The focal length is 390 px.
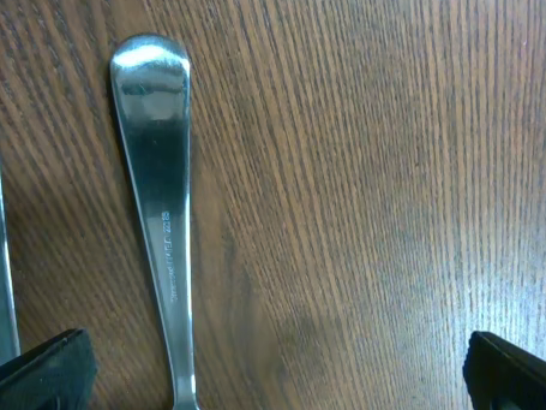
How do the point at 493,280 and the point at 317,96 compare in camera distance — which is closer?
the point at 317,96

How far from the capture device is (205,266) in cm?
12.6

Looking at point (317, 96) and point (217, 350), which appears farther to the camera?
point (217, 350)

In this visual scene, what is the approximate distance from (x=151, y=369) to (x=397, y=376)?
3.87 inches

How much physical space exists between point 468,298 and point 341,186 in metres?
0.072

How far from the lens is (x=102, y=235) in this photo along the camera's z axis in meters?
0.117

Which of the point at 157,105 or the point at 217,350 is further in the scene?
the point at 217,350

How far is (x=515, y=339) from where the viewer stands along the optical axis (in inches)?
6.30

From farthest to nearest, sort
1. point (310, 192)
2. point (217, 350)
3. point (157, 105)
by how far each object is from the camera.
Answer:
point (217, 350) → point (310, 192) → point (157, 105)

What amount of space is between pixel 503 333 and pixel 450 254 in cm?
5.1

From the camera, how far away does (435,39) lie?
10.5cm

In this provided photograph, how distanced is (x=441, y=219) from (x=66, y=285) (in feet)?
0.406

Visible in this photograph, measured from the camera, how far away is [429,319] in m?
0.148

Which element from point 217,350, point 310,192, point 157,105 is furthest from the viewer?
point 217,350

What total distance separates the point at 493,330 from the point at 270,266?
9.9 cm

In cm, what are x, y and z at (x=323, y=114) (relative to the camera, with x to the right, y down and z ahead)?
(1.4, -2.5, 11.0)

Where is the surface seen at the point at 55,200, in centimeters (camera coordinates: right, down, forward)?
(-6.2, -0.1, 11.1)

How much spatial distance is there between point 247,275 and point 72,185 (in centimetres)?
6.0

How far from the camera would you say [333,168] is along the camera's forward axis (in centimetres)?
11.8

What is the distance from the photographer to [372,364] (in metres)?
0.155

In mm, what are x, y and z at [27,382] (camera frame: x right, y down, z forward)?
(-45, 33, 71)

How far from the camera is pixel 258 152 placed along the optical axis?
0.113 m

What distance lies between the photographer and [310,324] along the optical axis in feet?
0.467
